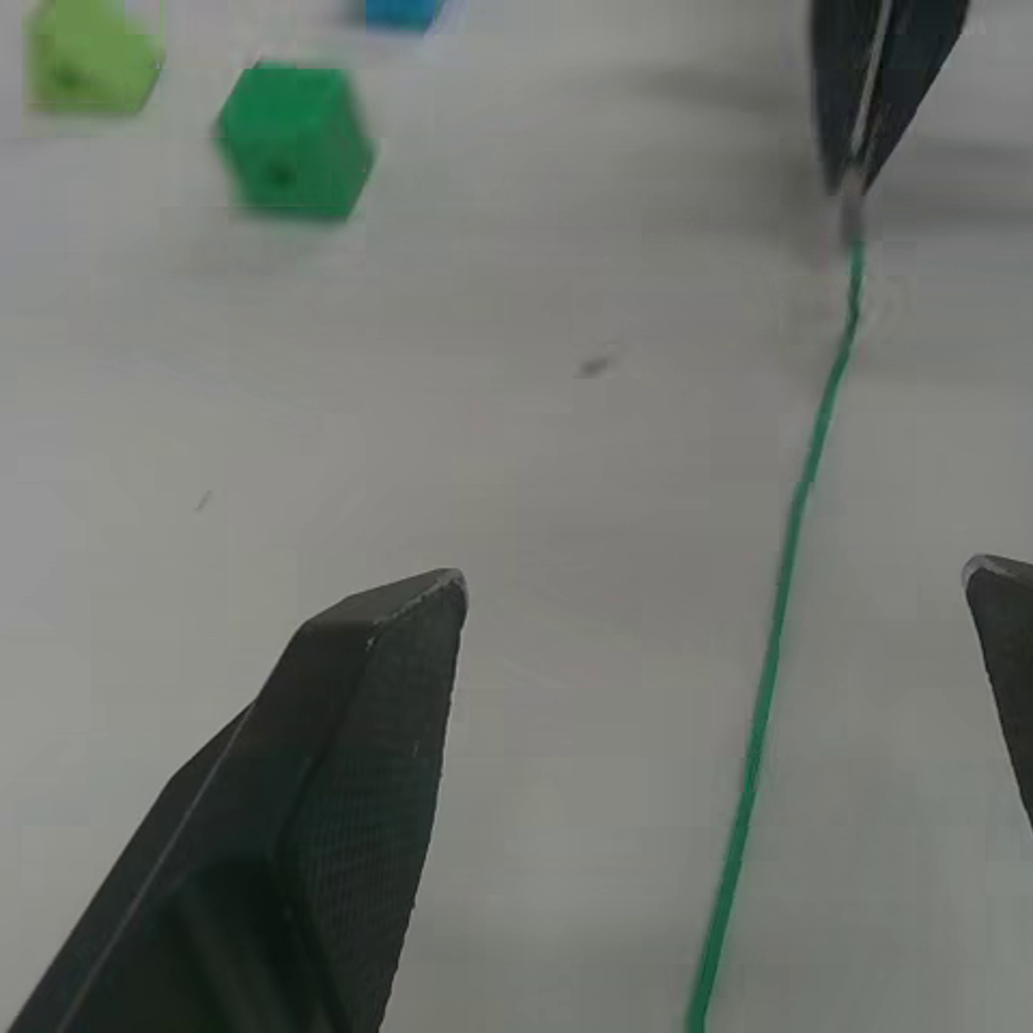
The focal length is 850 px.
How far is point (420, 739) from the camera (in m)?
0.08
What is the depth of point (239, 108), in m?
0.22
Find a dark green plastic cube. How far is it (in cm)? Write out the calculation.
Position in the image: (289, 128)
Endpoints: (217, 133), (374, 149)
Span in pixels = sqrt((374 - 217)^2 + (149 - 133)^2) = 158 px
True span ≈ 4.3 cm
Depth = focal length * true span / span in pixels = 850 * 4.3 / 158 = 23.1 cm
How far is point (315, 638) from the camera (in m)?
0.07
